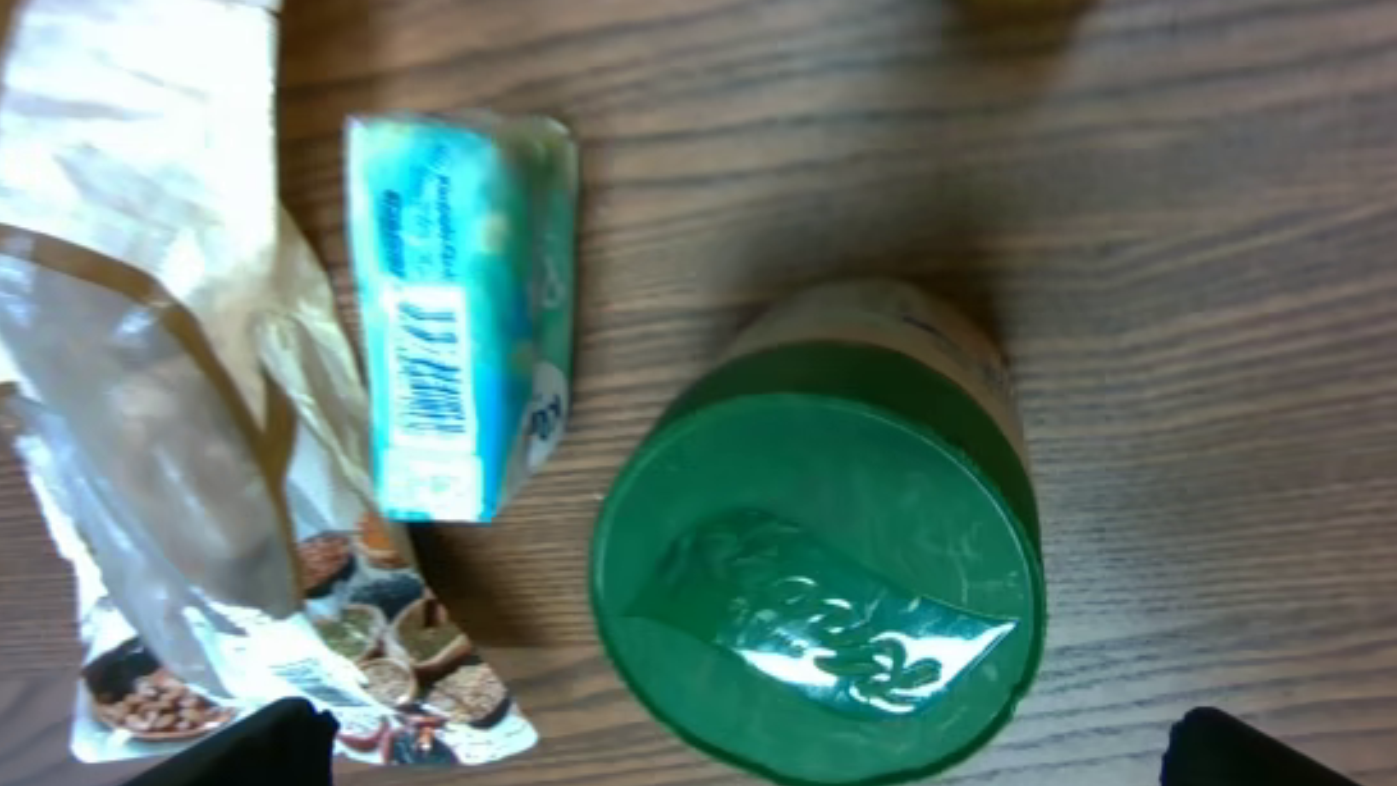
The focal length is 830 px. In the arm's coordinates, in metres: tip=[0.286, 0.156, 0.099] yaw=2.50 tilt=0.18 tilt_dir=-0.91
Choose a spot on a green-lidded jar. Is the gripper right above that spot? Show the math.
Green-lidded jar: at (820, 572)
Spot straight below the gripper: (801, 623)
Error right in the image ≈ 0.002 m
Error up in the image ≈ 0.009 m
Image right, in the arm's axes = (cos(yaw), sin(yaw)) = (cos(2.50), sin(2.50)) = (-0.801, 0.598)
Image up, in the arm's axes = (-sin(yaw), cos(yaw)) = (-0.598, -0.801)
Move = error right * image right + error up * image up = 0.002 * (-0.801, 0.598) + 0.009 * (-0.598, -0.801) = (-0.007, -0.006) m
New position = tip + move = (0.286, 0.156) + (-0.007, -0.006) = (0.279, 0.150) m
Length of the move = sqrt((-0.007)^2 + (-0.006)^2) = 0.009 m
Lined up (within 0.02 m)? 0.009 < 0.02, so yes
